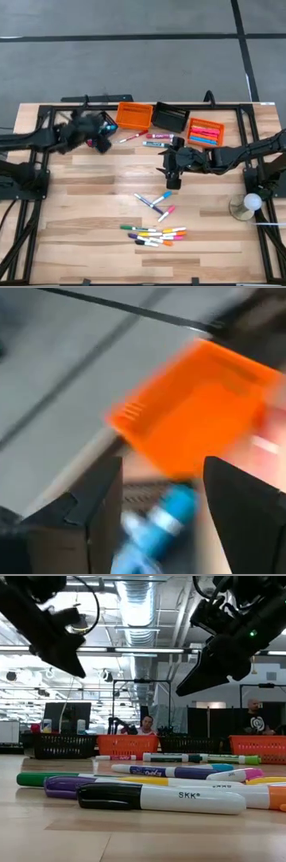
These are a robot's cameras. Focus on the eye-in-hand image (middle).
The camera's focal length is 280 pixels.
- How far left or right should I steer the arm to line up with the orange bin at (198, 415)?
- right 59 millimeters
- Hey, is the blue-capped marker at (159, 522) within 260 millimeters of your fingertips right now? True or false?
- true
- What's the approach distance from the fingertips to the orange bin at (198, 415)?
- 225 millimeters
